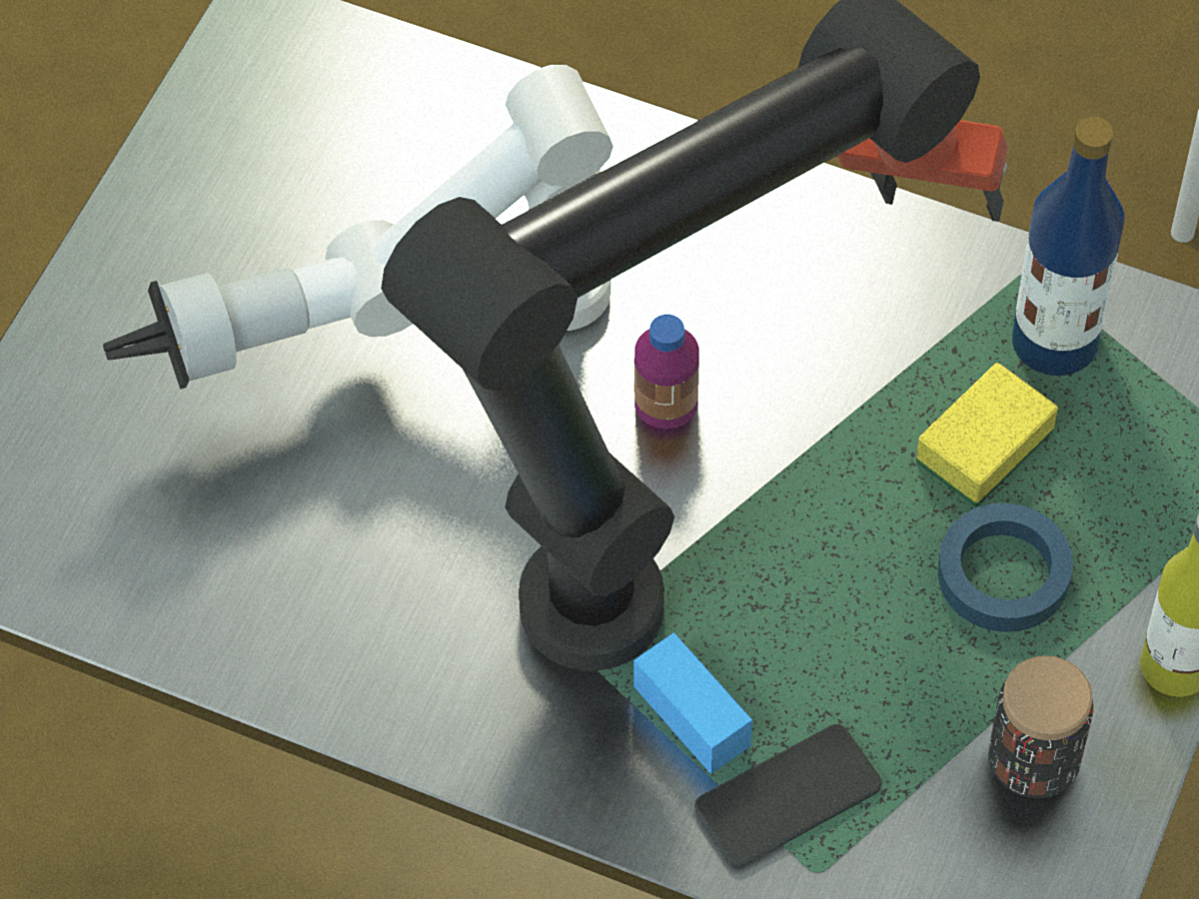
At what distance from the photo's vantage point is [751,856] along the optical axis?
275.7cm

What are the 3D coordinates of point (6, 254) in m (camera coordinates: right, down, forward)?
(-0.716, -0.236, 4.175)

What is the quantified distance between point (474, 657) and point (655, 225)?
577 mm

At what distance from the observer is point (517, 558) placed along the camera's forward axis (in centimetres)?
291.3

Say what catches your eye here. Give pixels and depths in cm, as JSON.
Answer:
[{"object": "block", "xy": [692, 703], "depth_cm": 278.5}]

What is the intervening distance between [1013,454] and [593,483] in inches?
18.18

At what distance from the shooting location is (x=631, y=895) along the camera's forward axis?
146.64 inches

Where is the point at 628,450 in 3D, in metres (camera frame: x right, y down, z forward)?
(0.025, 0.001, 2.968)

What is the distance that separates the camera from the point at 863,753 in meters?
2.805

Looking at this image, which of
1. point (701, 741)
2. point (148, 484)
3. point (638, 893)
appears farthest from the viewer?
point (638, 893)

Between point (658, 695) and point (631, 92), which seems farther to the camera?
point (631, 92)

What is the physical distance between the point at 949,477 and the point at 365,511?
49.7 centimetres

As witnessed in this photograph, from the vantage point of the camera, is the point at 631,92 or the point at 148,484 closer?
the point at 148,484

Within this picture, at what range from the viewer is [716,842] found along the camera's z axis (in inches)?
108.96

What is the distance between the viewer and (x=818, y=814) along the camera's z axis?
277.5cm

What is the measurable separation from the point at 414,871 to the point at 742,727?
104.3 cm

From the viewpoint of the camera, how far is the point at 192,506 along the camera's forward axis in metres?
2.942

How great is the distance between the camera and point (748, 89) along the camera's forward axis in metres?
4.296
